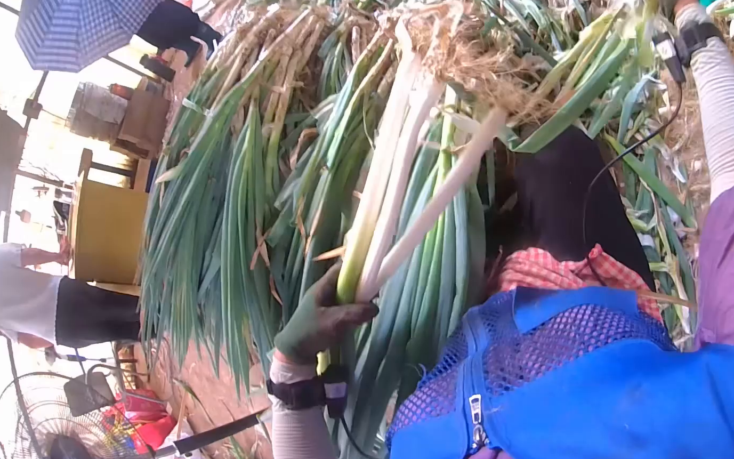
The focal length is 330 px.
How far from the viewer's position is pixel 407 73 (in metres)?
0.345

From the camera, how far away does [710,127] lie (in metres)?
0.190

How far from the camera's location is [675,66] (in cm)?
22.5

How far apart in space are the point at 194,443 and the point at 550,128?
1363mm

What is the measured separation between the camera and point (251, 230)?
2.423 ft

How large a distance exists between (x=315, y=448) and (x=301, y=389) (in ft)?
0.271

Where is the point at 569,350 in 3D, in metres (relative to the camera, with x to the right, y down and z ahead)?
(0.157, 0.101, 0.212)

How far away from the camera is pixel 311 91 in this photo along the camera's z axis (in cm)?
91.7

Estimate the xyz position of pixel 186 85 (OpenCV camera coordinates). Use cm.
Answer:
(-153.8, -112.0, 221.1)

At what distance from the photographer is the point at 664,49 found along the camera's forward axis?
0.754 feet

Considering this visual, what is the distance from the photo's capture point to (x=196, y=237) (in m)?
0.774

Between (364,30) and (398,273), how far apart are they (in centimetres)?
80.1

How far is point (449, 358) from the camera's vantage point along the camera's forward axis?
333 millimetres

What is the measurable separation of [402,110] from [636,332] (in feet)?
1.085

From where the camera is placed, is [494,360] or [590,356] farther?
[494,360]

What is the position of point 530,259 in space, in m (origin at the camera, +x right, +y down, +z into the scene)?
(0.257, 0.051, 0.475)

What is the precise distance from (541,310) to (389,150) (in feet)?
0.785

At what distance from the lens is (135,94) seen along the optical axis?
1.874 metres

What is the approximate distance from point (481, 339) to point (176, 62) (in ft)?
10.508
